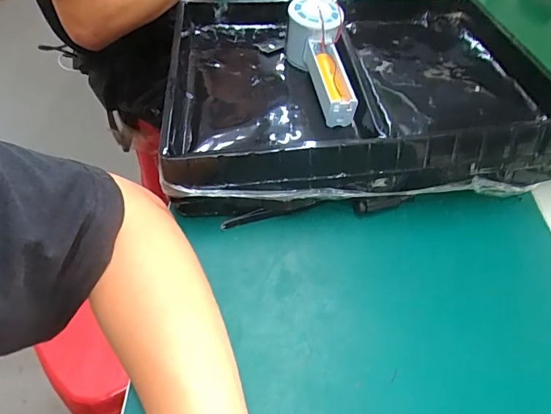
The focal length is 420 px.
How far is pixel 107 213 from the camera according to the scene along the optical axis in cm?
27.9

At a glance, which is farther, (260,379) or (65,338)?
(65,338)

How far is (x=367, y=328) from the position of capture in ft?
1.09

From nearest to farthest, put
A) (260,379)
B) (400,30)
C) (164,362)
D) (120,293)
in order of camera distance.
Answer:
(164,362)
(120,293)
(260,379)
(400,30)

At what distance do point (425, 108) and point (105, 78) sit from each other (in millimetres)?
616

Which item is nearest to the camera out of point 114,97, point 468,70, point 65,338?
point 468,70

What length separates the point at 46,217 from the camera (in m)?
0.25

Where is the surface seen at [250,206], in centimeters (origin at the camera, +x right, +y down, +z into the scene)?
(-2.2, -0.1, 37.3)

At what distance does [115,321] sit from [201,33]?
380mm

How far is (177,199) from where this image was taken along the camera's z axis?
360 mm

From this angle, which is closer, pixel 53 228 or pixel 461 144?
pixel 53 228

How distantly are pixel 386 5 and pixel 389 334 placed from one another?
407mm

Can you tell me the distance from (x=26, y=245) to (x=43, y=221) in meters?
0.02

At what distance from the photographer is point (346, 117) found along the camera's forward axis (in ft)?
1.30

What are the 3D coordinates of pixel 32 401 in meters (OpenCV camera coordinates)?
(-0.554, 0.445, 1.000)

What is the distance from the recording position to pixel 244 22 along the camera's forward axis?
0.52m

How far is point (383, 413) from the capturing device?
0.29m

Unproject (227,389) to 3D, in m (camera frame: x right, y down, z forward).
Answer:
(-0.028, 0.106, 0.248)

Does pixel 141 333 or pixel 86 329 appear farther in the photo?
pixel 86 329

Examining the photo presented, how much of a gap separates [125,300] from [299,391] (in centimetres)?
13.3

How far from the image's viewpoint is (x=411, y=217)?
15.15 inches

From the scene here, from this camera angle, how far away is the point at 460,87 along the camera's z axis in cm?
42.9

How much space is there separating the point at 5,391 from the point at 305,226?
38.06 inches
